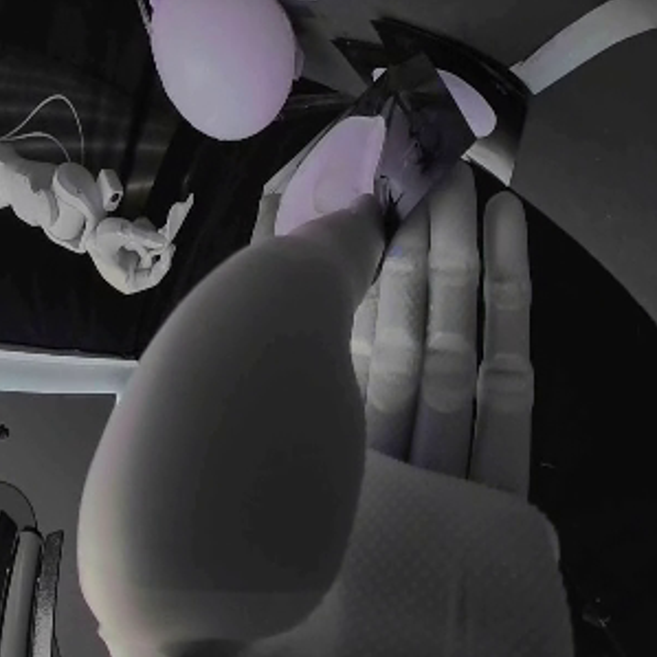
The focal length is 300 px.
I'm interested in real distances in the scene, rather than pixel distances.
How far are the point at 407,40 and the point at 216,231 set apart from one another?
3.591 feet

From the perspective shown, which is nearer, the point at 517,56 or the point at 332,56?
the point at 517,56

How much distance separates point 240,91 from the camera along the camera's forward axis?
0.26 meters

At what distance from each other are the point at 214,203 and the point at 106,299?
2.535ft

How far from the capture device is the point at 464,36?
0.489 ft

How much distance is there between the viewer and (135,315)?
1443 mm

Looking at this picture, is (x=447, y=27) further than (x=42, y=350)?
No

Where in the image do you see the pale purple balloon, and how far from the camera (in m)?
(227, 47), 0.229 m

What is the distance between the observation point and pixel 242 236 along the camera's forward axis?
104.6 cm

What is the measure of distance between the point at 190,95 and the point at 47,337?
1687mm

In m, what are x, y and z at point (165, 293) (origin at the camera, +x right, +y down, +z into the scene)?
(-0.838, -0.138, 1.389)

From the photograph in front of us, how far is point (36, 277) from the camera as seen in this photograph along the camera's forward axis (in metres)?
0.99

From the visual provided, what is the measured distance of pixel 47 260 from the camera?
995 millimetres

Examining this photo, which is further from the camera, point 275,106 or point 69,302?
point 69,302

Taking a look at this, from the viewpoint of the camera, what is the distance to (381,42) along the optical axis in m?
0.23

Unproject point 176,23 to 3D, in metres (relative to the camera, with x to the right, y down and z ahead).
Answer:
(-0.146, -0.242, 0.206)

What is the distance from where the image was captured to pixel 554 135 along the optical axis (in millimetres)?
169

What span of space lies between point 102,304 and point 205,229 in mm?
721
